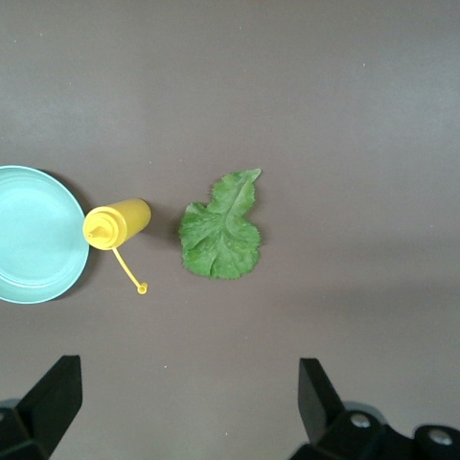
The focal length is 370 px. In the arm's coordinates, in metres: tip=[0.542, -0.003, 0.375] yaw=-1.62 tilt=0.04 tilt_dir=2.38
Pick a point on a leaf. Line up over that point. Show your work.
Leaf: pixel (220, 243)
Where the gripper would land: (215, 234)
Error right in the image ≈ 0.008 m
Error up in the image ≈ -0.014 m
Image right, in the arm's axes = (cos(yaw), sin(yaw)) = (cos(-1.62), sin(-1.62)) = (-0.049, -0.999)
Image up, in the arm's axes = (-sin(yaw), cos(yaw)) = (0.999, -0.049)
Move = error right × image right + error up × image up = 0.008 × (-0.049, -0.999) + (-0.014) × (0.999, -0.049) = (-0.014, -0.007) m
Goal = tip + move = (0.542, -0.003) + (-0.014, -0.007) = (0.528, -0.010) m
Distance to move = √((-0.014)² + (-0.007)²) = 0.016 m
Lined up to begin with (within 0.02 m)? 0.016 < 0.02, so yes
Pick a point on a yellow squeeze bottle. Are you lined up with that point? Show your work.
Yellow squeeze bottle: pixel (112, 224)
Where the gripper would land: (215, 234)
Error right in the image ≈ -0.103 m
Error up in the image ≈ 0.034 m
Image right, in the arm's axes = (cos(yaw), sin(yaw)) = (cos(-1.62), sin(-1.62)) = (-0.049, -0.999)
Image up, in the arm's axes = (-sin(yaw), cos(yaw)) = (0.999, -0.049)
Move = error right × image right + error up × image up = -0.103 × (-0.049, -0.999) + 0.034 × (0.999, -0.049) = (0.039, 0.101) m
Goal = tip + move = (0.542, -0.003) + (0.039, 0.101) = (0.581, 0.098) m
Distance to move = √(0.039² + 0.101²) = 0.108 m
Lined up (within 0.02 m)? 0.108 ≥ 0.02, so no
